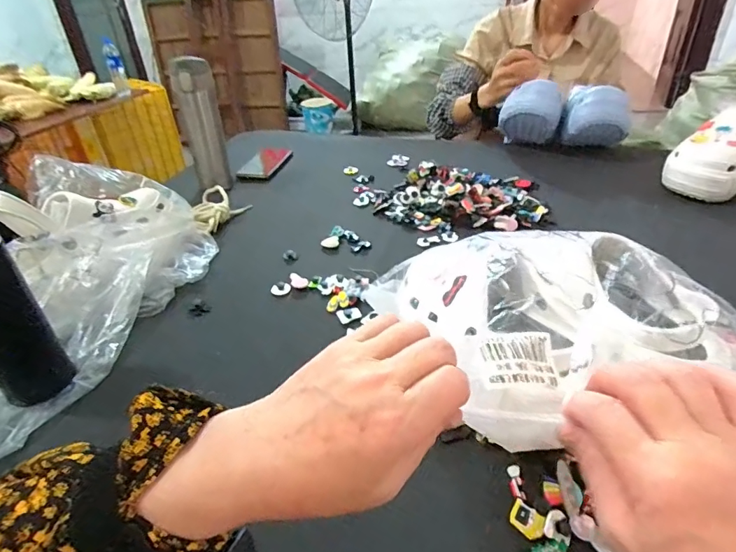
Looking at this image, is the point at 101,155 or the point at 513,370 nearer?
the point at 513,370

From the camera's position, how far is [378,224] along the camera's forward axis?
75.3cm

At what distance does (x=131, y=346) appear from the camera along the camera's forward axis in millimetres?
523

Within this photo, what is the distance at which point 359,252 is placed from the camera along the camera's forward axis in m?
0.678

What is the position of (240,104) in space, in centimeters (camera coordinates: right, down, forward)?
(-74.7, -100.4, 272.5)

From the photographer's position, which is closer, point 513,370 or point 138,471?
point 138,471

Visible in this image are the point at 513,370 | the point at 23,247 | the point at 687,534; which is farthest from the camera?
the point at 23,247

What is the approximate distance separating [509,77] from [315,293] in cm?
66.3

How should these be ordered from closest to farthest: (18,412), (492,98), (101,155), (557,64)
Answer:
1. (18,412)
2. (492,98)
3. (557,64)
4. (101,155)

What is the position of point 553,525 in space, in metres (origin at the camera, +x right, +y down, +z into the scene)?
(0.132, 0.177, 0.331)

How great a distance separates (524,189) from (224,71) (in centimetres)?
225.6

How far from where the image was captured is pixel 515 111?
938mm

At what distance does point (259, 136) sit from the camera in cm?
106.2

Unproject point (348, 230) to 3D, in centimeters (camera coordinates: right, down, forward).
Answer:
(-3.1, -7.2, 73.1)

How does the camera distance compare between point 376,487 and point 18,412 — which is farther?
point 18,412

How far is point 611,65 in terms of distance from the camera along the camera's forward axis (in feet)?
3.931

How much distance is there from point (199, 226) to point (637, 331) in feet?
2.008

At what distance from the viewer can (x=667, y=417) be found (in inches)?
8.60

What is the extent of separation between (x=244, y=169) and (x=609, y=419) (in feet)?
2.748

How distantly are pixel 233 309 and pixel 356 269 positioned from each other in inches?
6.70

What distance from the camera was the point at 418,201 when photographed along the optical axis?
78.3cm

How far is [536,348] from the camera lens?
0.996ft
